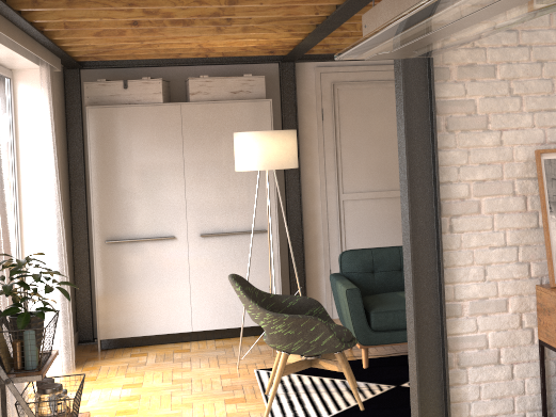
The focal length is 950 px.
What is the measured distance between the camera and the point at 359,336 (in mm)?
6689

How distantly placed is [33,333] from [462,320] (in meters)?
1.79

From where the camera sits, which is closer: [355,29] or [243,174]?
[355,29]

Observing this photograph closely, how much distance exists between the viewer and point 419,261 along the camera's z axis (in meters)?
3.90

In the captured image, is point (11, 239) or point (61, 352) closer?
point (11, 239)

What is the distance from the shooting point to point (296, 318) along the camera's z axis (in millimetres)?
5572

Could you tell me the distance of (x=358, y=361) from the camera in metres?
7.00

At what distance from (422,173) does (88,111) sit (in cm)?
456

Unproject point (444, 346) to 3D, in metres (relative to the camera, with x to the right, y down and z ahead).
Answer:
(0.68, 0.57, 3.88)

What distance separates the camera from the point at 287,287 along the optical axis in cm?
869

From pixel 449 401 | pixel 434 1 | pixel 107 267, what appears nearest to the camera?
pixel 434 1

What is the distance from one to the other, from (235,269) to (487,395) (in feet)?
13.9

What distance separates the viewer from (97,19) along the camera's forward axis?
5492mm

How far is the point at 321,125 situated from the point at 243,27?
90.7 inches

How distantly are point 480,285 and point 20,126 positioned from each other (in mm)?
4290

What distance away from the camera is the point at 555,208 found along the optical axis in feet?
12.8

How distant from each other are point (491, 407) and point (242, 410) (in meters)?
2.27

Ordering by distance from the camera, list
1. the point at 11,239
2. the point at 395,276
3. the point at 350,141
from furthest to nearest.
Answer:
the point at 350,141 > the point at 395,276 > the point at 11,239

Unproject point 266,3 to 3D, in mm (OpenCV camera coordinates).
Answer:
(-65, -1116, 5126)

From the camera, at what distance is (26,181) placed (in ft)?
23.5

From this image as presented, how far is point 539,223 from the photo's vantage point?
3.99 meters

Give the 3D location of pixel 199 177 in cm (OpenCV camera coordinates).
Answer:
(-65, -26, 797)

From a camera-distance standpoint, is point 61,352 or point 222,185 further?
point 222,185
